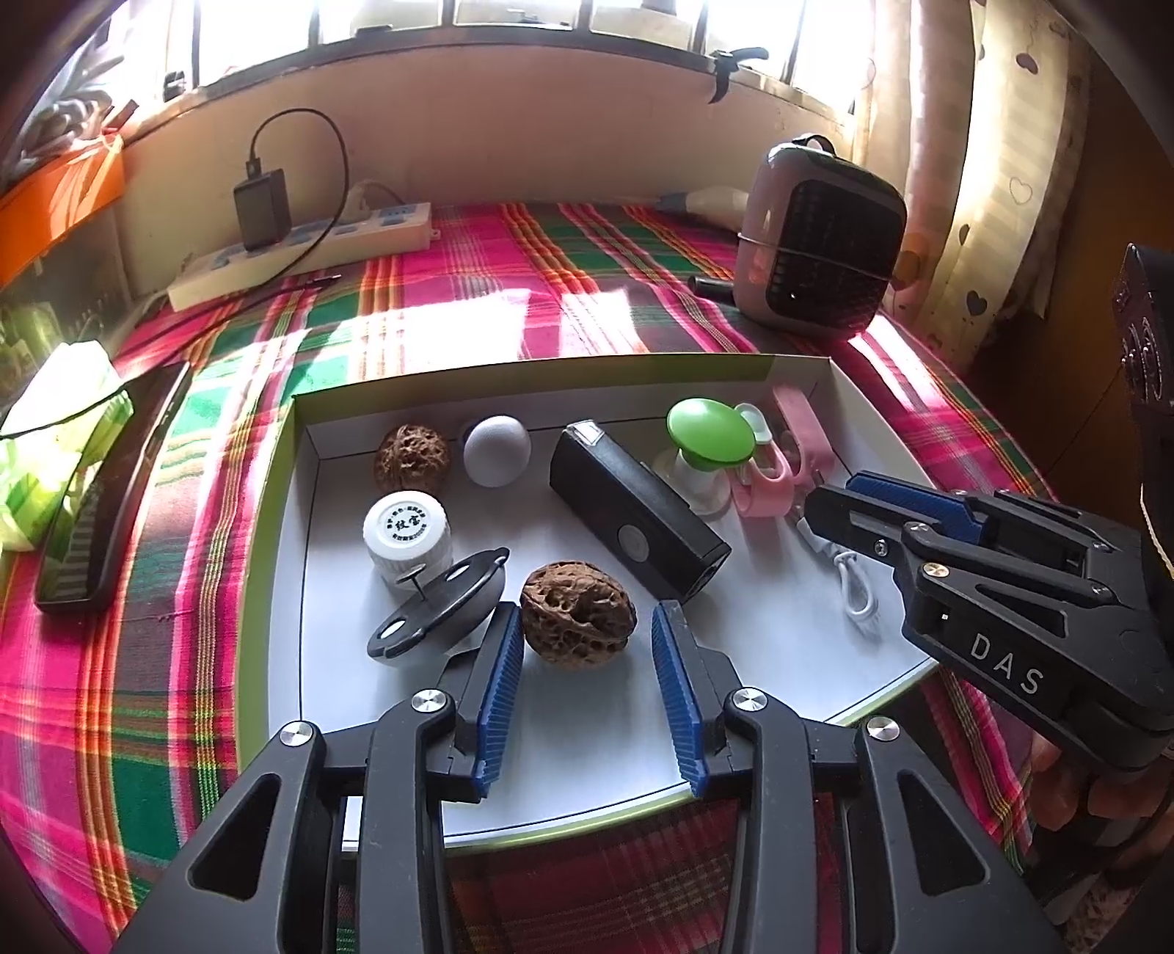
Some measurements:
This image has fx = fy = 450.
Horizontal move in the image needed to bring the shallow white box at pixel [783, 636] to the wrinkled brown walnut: left.
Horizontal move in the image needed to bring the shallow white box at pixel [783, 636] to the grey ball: left.
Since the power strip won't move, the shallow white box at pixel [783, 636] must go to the left in the image to meet it.
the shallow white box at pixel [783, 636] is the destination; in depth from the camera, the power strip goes closer
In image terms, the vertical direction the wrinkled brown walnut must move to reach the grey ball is up.
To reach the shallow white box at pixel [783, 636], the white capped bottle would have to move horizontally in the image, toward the right.
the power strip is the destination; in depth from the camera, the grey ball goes farther
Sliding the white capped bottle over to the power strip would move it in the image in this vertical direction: up.
